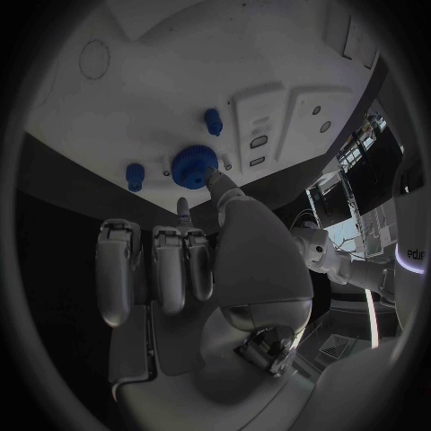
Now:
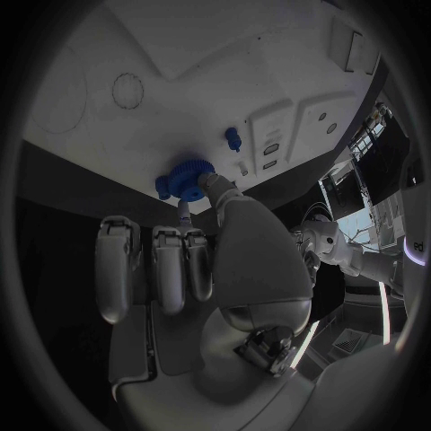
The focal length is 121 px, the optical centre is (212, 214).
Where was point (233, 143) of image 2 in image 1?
[213, 125]
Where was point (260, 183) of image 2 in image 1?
[247, 184]
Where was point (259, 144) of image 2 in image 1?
[244, 132]
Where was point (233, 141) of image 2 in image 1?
[213, 123]
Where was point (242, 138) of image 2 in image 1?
[225, 124]
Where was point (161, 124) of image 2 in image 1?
[129, 98]
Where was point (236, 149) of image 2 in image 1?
[216, 134]
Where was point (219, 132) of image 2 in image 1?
[197, 113]
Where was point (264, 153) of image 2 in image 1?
[250, 146]
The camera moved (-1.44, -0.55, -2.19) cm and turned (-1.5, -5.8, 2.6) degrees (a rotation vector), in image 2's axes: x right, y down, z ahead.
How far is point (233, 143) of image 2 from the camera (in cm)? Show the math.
In image 1: (213, 125)
Lens distortion: too large to triangulate
Depth by eye ≈ 11.1 cm
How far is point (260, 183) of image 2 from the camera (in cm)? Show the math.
In image 1: (247, 184)
Lens distortion: too large to triangulate
Depth by eye ≈ 25.9 cm
